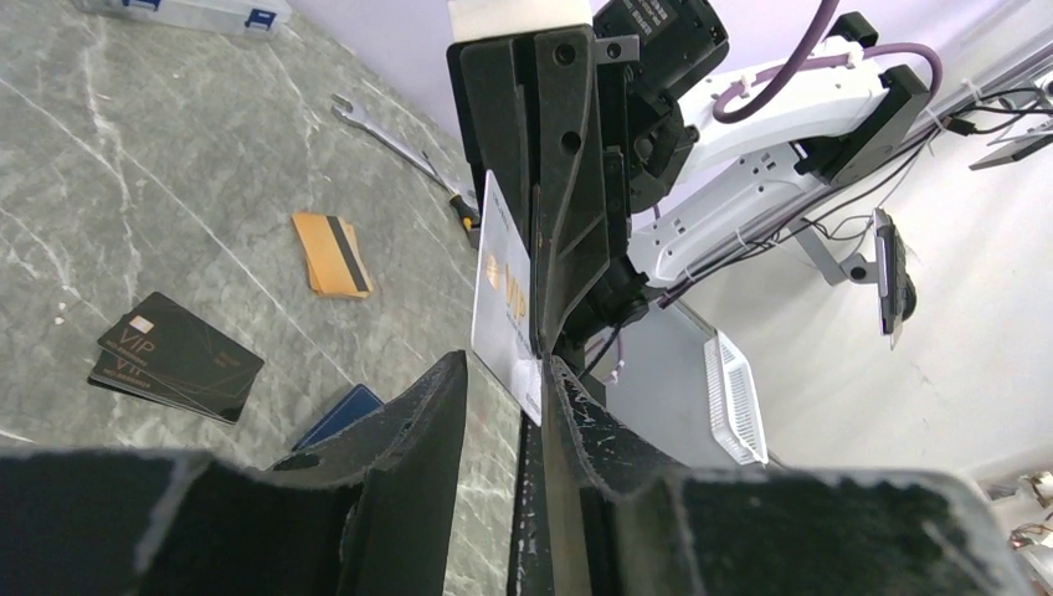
To keep a tool well away from the black card seen at (163, 340), on which side of the silver wrench seen at (349, 112) should it wait, right or left in the image? Format: JSON
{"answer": "right"}
Reading across the image the way English is read, which one comes earlier, the silver wrench seen at (349, 112) or the black card seen at (163, 340)? Format: JSON
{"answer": "the black card"}
